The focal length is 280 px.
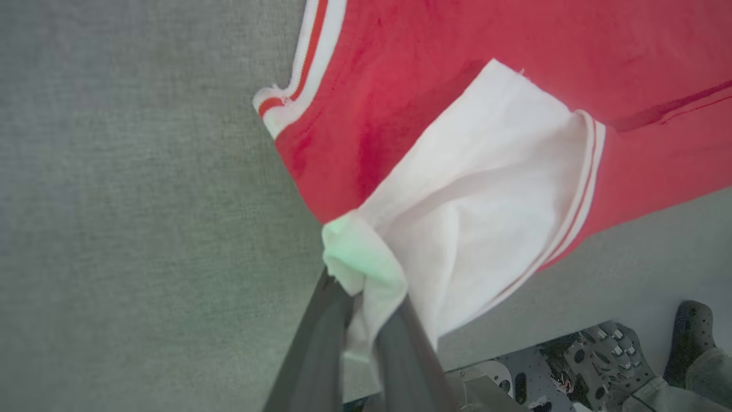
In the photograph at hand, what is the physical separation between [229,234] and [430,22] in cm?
13.7

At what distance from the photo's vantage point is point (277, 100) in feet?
0.390

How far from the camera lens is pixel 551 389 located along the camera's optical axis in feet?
1.745

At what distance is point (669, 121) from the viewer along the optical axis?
16.9 centimetres

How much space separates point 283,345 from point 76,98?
0.465 ft

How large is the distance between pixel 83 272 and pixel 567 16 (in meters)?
0.271

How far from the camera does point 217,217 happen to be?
12.3cm

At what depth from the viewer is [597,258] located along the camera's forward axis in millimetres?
196

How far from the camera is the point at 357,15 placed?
121 mm

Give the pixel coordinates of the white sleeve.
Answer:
(485, 189)

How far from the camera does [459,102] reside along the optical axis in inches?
5.22

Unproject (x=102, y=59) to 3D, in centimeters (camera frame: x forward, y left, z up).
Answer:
(10.3, 10.3, 6.2)

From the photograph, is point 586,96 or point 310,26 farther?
point 586,96

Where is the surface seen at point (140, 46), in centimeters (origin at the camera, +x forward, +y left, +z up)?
(10.5, 8.9, 6.8)

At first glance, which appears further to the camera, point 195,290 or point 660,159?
point 660,159

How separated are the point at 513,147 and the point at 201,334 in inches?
7.24

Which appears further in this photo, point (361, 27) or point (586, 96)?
point (586, 96)

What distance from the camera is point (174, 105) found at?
0.111m
